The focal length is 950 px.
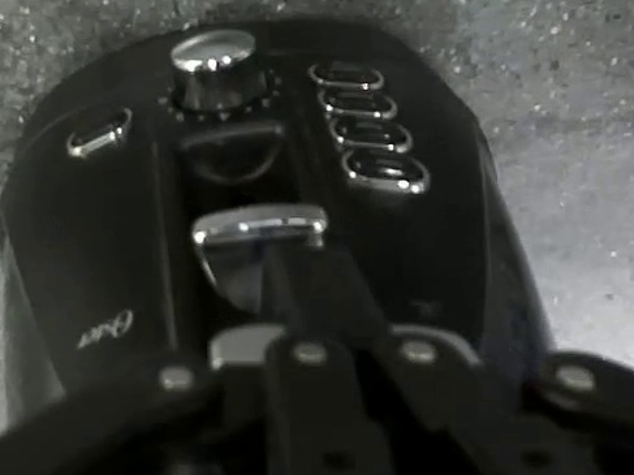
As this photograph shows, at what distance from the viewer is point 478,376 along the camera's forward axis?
5.16 inches

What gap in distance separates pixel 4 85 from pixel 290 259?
0.618 feet

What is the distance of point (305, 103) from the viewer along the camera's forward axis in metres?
0.263

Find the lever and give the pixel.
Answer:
(261, 228)

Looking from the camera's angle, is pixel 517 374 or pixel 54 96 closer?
pixel 517 374

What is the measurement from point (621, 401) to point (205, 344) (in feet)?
0.338

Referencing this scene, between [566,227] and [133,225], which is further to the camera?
[566,227]

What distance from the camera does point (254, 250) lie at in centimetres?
21.7

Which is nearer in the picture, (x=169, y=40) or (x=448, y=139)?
(x=448, y=139)

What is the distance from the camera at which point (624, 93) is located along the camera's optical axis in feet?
1.192

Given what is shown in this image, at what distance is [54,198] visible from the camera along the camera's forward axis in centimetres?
25.9

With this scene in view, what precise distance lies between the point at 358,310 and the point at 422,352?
0.054 feet

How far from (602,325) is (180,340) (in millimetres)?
259

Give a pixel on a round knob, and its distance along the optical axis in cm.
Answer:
(219, 73), 25.0 cm

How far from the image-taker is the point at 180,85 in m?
0.254

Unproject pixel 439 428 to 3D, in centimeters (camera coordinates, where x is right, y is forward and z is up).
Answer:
(1.3, 11.3, -2.2)

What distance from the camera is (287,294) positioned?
5.98 inches

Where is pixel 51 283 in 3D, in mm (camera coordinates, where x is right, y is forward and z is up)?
(-68, 237, -12)

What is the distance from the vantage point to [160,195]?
0.239 m
